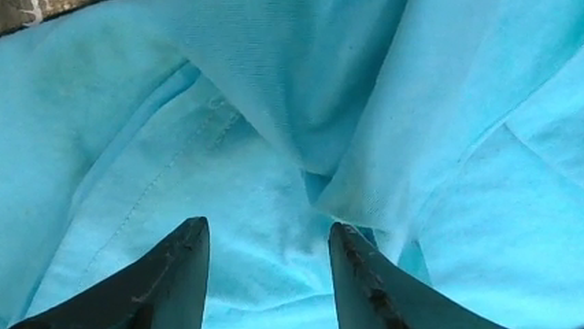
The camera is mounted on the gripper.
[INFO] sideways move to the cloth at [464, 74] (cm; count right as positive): 5
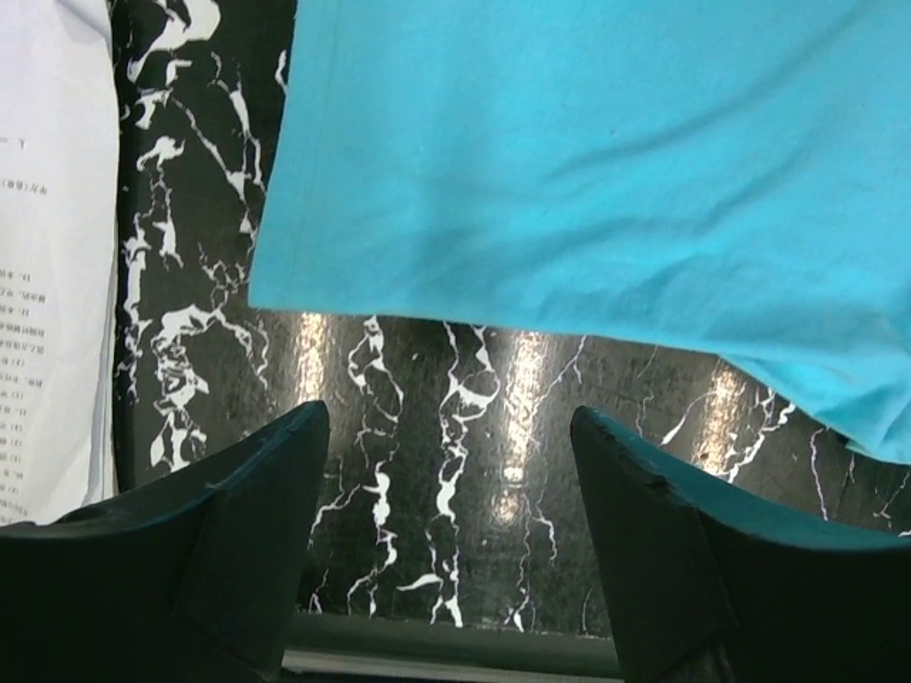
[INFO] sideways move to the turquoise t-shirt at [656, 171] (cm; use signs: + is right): 9
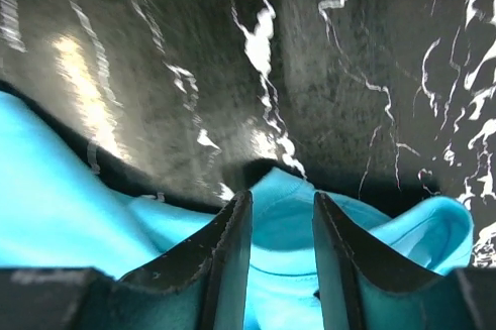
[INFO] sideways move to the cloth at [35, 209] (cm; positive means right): -11
